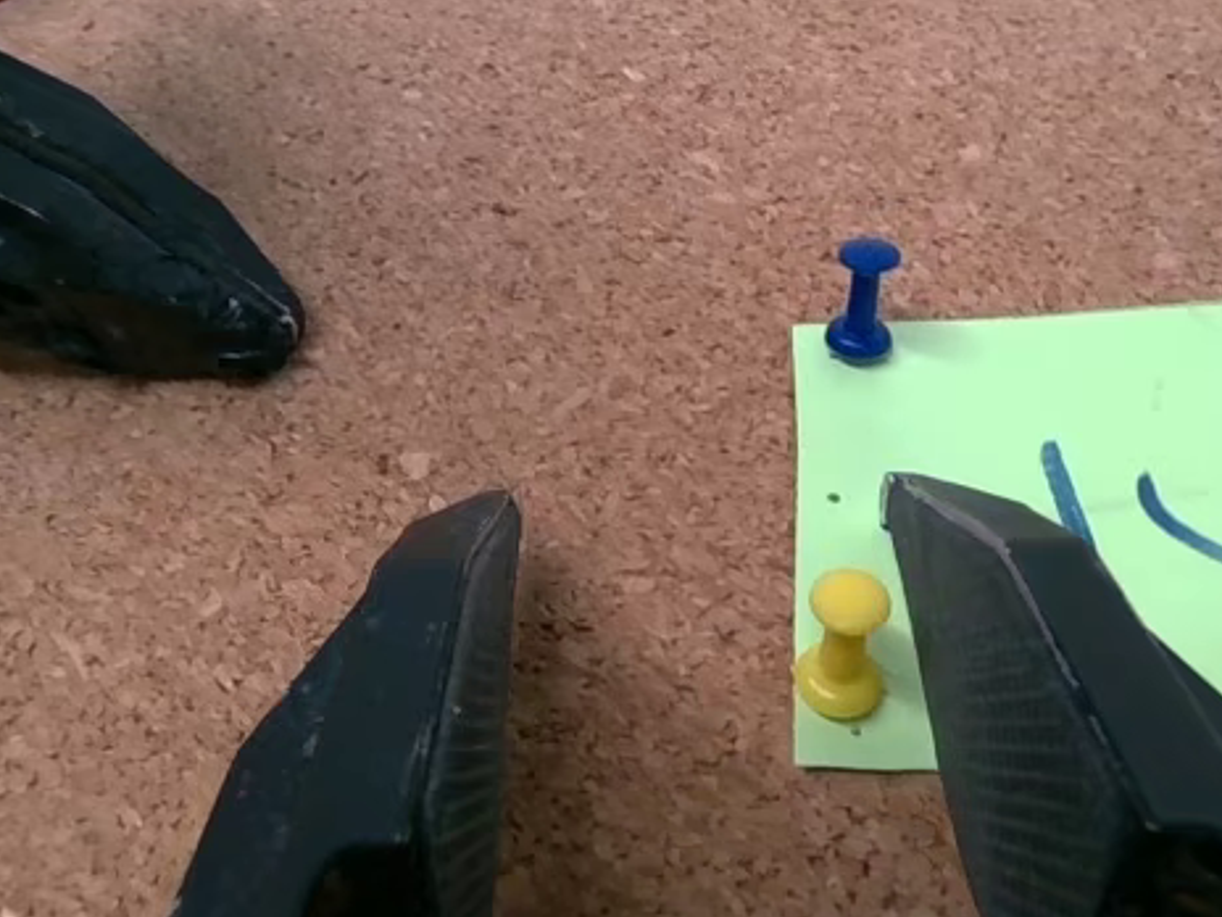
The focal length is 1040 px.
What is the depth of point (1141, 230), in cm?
12.9
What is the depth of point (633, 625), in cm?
10.5
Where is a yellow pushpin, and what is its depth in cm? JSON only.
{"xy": [844, 641], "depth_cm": 9.0}
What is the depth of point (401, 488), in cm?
11.9
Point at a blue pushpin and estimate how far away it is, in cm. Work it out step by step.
Location: (859, 293)
Edge pixels: (856, 365), (867, 239)
Apparent size = √((867 − 856)² + (365 − 239)²) = 126 px
True size ≈ 1.4 cm
Depth = focal length × true size / apparent size = 1040 × 1.4 / 126 = 11.6 cm
